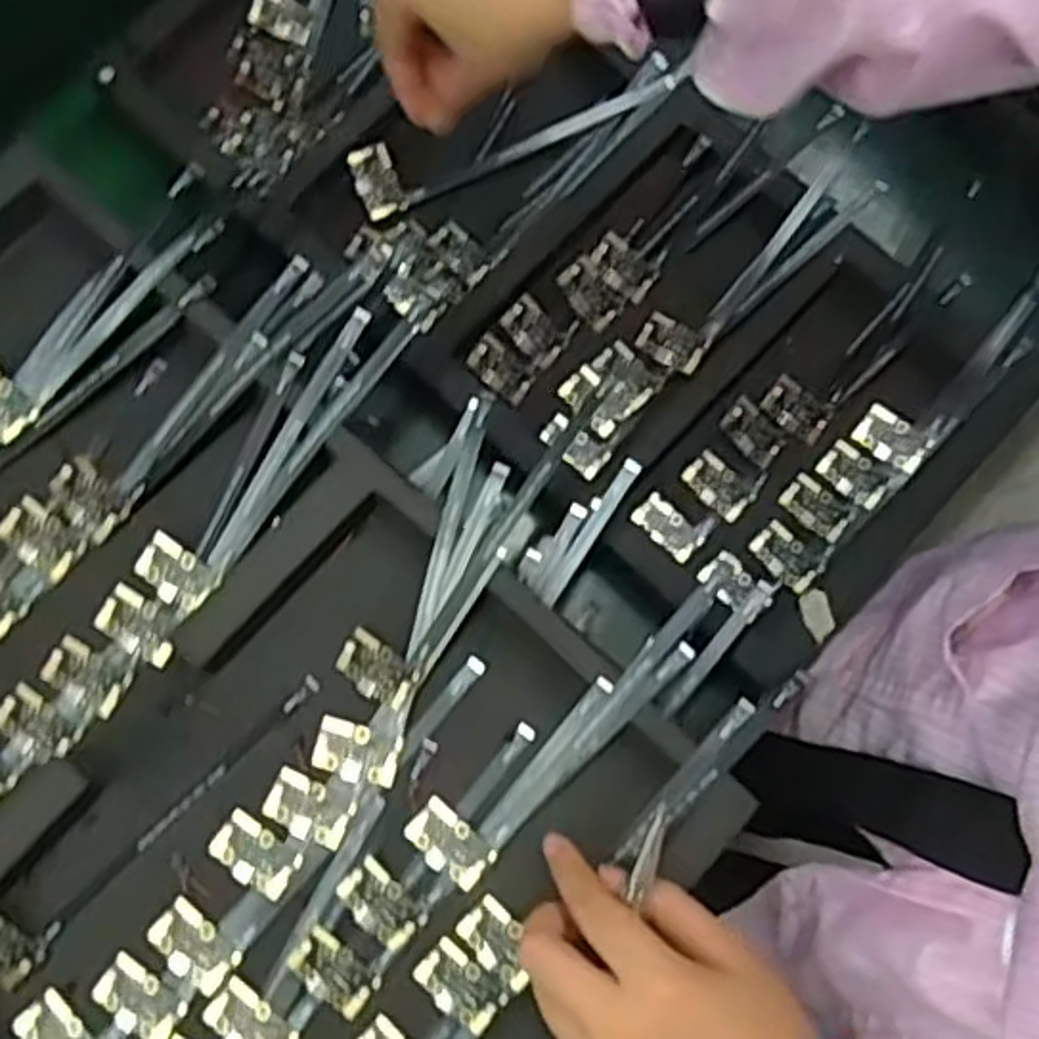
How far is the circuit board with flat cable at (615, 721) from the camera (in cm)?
44.9
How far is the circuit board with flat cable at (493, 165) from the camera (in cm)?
57.0
